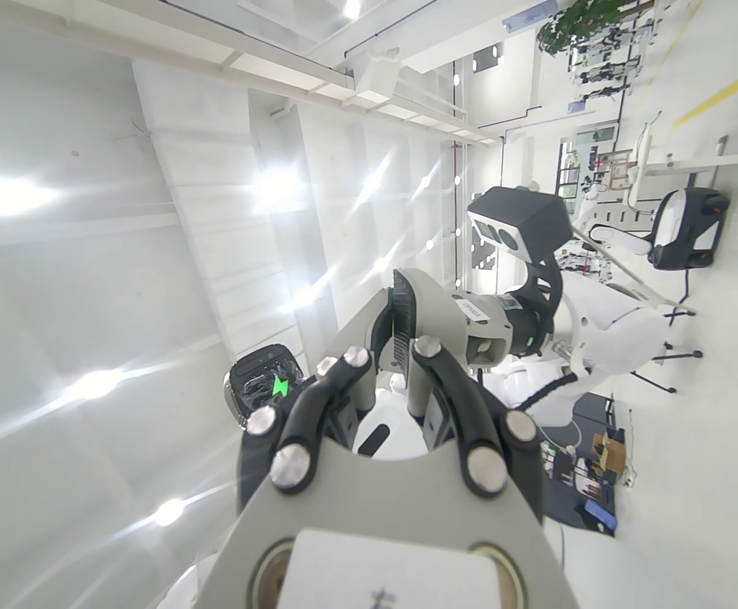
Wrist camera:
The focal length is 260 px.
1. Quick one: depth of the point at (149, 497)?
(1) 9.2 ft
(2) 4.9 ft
(1) 9.2 ft
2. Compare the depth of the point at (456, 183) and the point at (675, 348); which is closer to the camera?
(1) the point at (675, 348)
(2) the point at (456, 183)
(1) the point at (675, 348)
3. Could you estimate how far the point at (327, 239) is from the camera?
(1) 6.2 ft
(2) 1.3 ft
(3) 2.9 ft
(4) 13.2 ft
(4) 13.2 ft
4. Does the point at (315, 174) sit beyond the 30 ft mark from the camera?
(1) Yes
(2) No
(2) No
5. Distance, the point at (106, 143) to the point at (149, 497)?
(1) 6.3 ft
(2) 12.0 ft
(2) 12.0 ft
